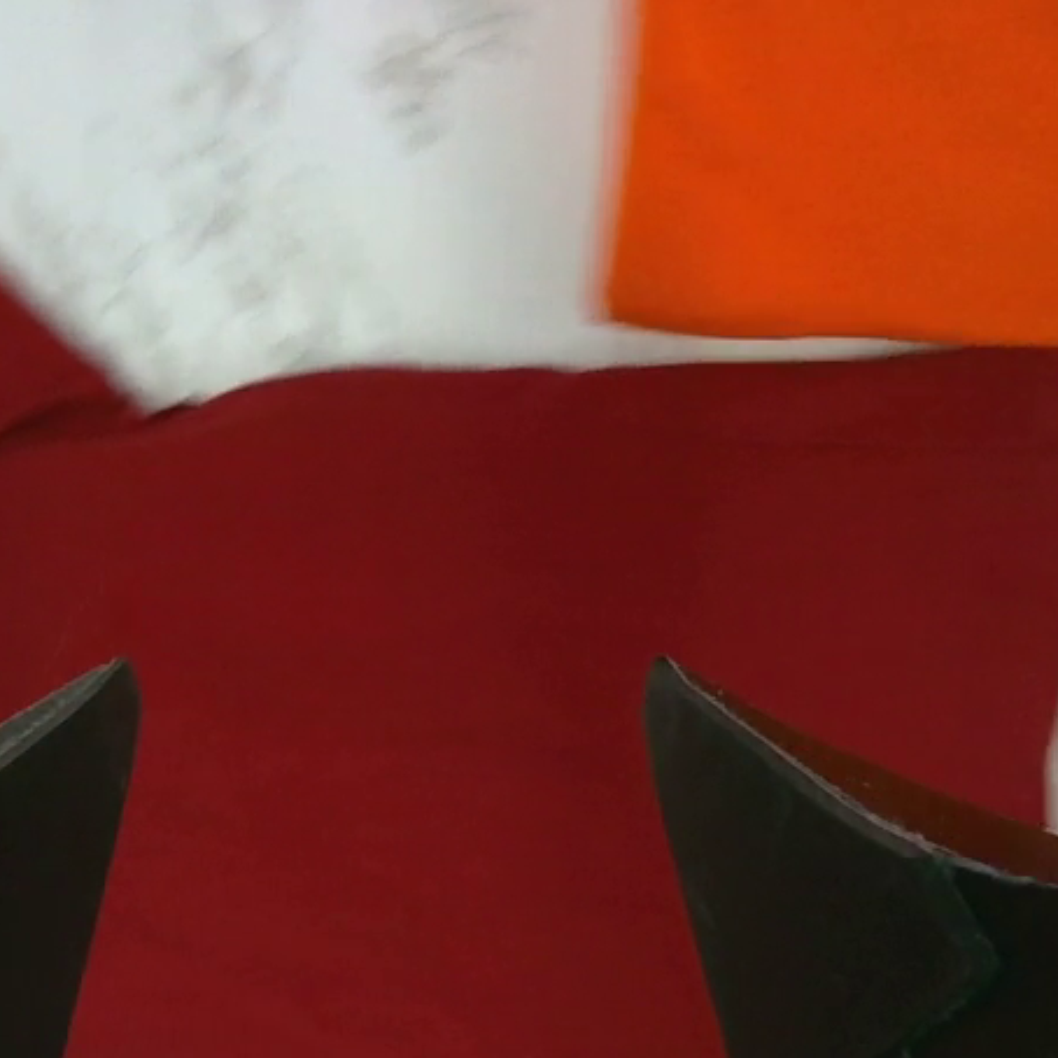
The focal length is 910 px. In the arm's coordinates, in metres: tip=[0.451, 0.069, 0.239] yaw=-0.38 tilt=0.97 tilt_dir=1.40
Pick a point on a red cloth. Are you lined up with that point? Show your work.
Red cloth: pixel (390, 593)
Going straight down, the gripper lands at: (549, 651)
Error right in the image ≈ -0.066 m
Error up in the image ≈ 0.024 m
Image right, in the arm's axes = (cos(yaw), sin(yaw)) = (cos(-0.38), sin(-0.38)) = (0.929, -0.371)
Image up, in the arm's axes = (-sin(yaw), cos(yaw)) = (0.371, 0.929)
Move = error right · image right + error up · image up = -0.066 · (0.929, -0.371) + 0.024 · (0.371, 0.929) = (-0.052, 0.047) m
Target = tip + move = (0.451, 0.069) + (-0.052, 0.047) = (0.399, 0.116) m
Distance to move = √((-0.052)² + 0.047²) = 0.070 m
Lined up (within 0.02 m)? 0.070 ≥ 0.02, so no
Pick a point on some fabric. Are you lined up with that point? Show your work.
Fabric: pixel (847, 168)
Going straight down, the gripper lands at: (549, 651)
Error right in the image ≈ 0.105 m
Error up in the image ≈ 0.158 m
Image right, in the arm's axes = (cos(yaw), sin(yaw)) = (cos(-0.38), sin(-0.38)) = (0.929, -0.371)
Image up, in the arm's axes = (-sin(yaw), cos(yaw)) = (0.371, 0.929)
Move = error right · image right + error up · image up = 0.105 · (0.929, -0.371) + 0.158 · (0.371, 0.929) = (0.156, 0.108) m
Target = tip + move = (0.451, 0.069) + (0.156, 0.108) = (0.607, 0.177) m
Distance to move = √(0.156² + 0.108²) = 0.190 m
Lined up (within 0.02 m)? 0.190 ≥ 0.02, so no
